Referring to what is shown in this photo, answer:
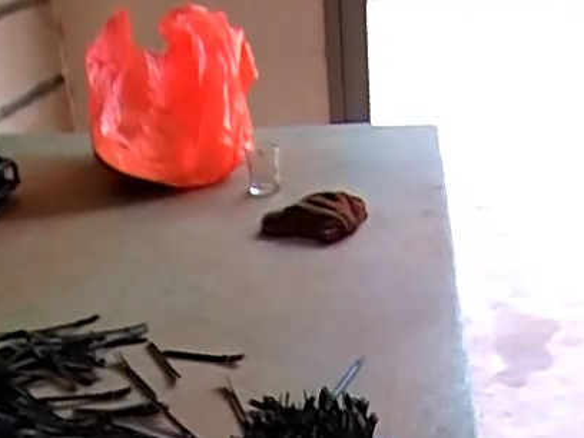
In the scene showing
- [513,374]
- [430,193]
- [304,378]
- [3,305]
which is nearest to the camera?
[304,378]

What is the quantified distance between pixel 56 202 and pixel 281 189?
34.2 cm

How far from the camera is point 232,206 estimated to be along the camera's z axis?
1.158 metres

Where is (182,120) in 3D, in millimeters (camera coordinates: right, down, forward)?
(-166, -149, 1225)

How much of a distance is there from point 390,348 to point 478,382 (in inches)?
33.83

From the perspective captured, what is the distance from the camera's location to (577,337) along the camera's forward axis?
1.772 m

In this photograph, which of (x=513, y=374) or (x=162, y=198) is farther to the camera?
(x=513, y=374)

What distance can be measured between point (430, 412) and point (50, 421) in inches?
13.73

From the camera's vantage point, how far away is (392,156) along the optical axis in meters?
1.233

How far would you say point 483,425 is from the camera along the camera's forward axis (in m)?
1.506

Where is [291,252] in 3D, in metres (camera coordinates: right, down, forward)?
(-0.001, 0.043, 1.019)

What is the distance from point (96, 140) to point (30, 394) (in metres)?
0.521

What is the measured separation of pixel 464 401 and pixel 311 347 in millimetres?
185

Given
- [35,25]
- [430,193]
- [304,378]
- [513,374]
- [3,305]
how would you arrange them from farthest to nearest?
[35,25] > [513,374] > [430,193] > [3,305] > [304,378]

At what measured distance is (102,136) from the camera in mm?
1211

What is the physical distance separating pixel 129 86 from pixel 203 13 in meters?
0.176

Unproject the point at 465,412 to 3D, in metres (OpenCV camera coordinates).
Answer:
(0.155, 0.172, 0.709)

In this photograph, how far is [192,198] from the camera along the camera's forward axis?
1.197m

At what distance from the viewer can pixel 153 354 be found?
836mm

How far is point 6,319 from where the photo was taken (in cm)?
96.2

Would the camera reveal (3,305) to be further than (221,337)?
Yes

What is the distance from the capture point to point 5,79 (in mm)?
1732

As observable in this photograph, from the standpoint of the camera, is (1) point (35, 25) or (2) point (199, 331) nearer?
(2) point (199, 331)
